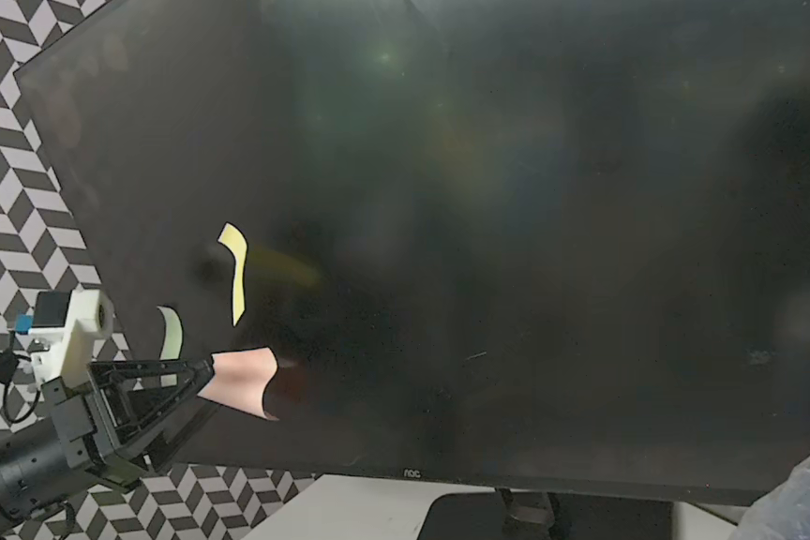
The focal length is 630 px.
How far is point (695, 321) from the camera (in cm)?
29.2
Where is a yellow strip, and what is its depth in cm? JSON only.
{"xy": [228, 235], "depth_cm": 44.2}
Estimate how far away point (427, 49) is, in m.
0.311
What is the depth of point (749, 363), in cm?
28.8
